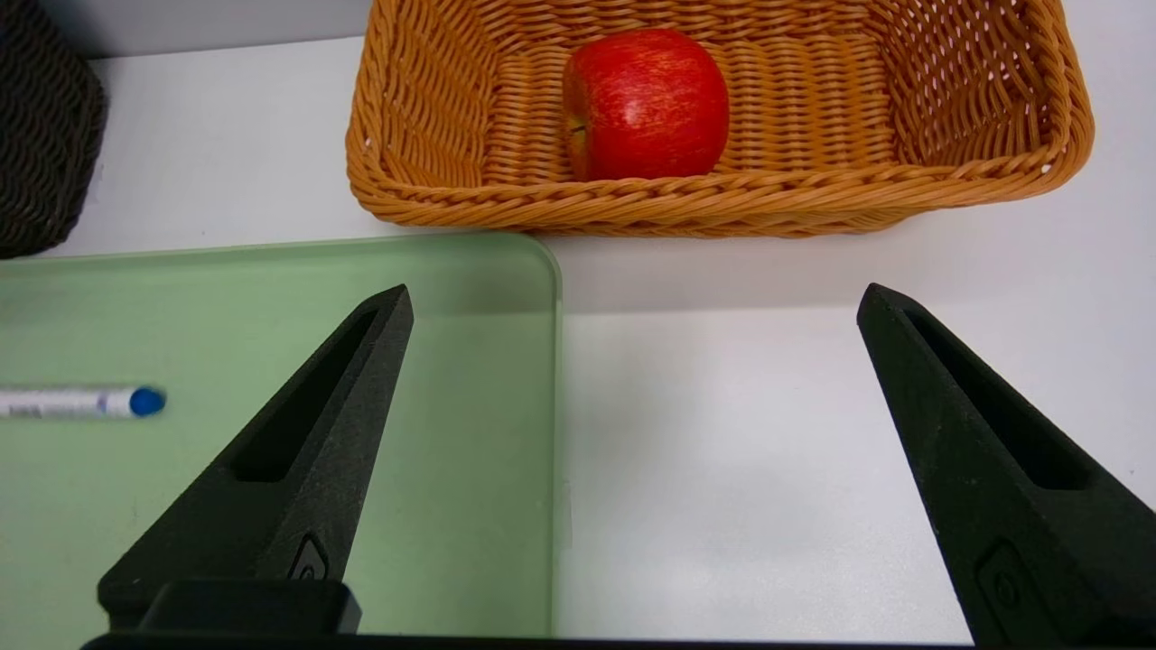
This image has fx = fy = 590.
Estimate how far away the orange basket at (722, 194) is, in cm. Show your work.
Physical size ≈ 29.6 cm
Edges: (350, 119), (1093, 119)
Size in the image = 1093 − 350 = 743 px
Distance = focal length × physical size ÷ size in the image = 590 × 29.6 ÷ 743 = 23.5 cm
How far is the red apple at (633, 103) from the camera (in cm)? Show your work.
Physical size ≈ 7.5 cm
Edges: (563, 106), (728, 101)
Size in the image = √((728 − 563)² + (106 − 101)²) = 165 px
Distance = focal length × physical size ÷ size in the image = 590 × 7.5 ÷ 165 = 26.8 cm
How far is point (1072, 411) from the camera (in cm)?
26.6
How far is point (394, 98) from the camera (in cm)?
27.3
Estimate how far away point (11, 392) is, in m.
0.327
